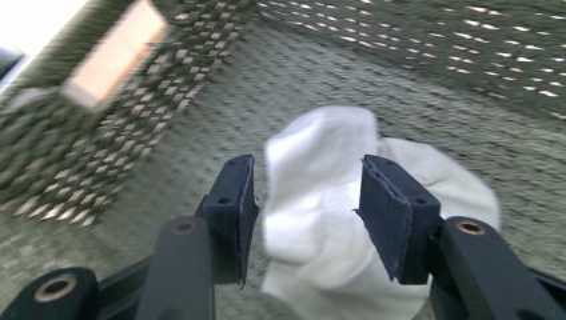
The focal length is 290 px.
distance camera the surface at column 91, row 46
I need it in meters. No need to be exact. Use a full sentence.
From the lens, the surface at column 91, row 46 is about 0.17 meters away.
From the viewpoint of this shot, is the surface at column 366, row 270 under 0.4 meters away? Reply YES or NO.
YES
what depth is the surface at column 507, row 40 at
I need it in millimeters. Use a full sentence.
The surface at column 507, row 40 lies at roughly 169 millimeters from the camera.
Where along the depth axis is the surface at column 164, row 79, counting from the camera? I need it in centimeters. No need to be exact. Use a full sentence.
From the lens, the surface at column 164, row 79 is about 23 centimeters away.
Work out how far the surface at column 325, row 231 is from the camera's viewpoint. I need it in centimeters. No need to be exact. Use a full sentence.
The surface at column 325, row 231 appears at a camera distance of 19 centimeters.
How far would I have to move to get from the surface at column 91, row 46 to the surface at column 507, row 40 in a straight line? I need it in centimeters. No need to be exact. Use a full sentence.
Taking depth into account, the surface at column 91, row 46 and the surface at column 507, row 40 are 25 centimeters apart.
